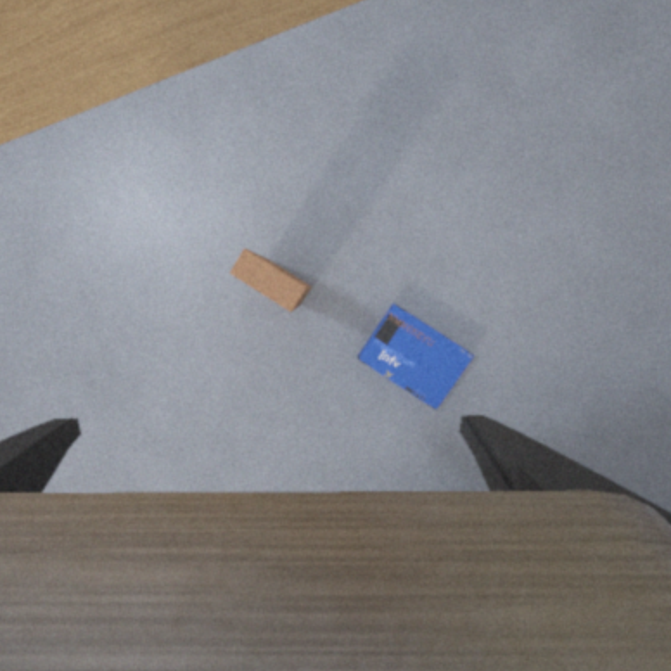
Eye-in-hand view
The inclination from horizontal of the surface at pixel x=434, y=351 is 0°.
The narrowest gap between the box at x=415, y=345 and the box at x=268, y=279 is 70 millimeters.
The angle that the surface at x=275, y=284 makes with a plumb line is 89°.
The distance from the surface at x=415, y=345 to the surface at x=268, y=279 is 166 millimeters.
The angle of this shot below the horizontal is 83°.
